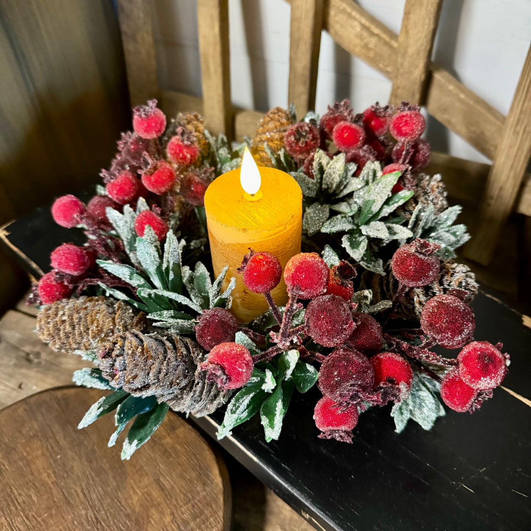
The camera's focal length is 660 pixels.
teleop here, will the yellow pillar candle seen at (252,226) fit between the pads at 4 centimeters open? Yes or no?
no

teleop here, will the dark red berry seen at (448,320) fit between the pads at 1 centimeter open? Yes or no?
no

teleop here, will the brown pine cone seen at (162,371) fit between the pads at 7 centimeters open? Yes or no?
yes

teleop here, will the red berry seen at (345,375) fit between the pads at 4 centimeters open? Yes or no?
yes

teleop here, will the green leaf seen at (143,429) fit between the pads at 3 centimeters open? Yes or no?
yes

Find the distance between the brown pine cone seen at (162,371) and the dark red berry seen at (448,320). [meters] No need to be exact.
0.16 meters

